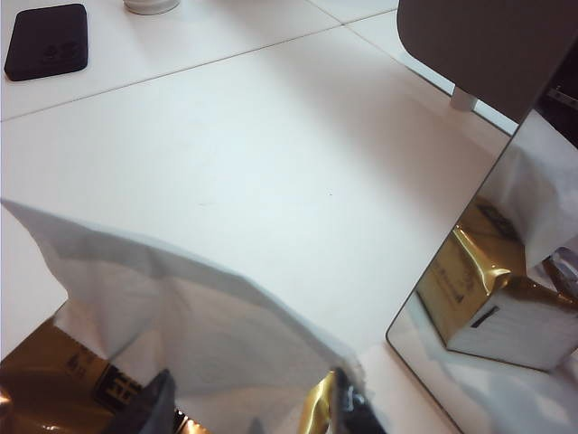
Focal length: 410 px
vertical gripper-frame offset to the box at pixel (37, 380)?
Down 2.4 inches.
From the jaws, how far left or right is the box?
Left 3.7 inches.
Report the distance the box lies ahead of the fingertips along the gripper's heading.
Roughly 1.7 inches.
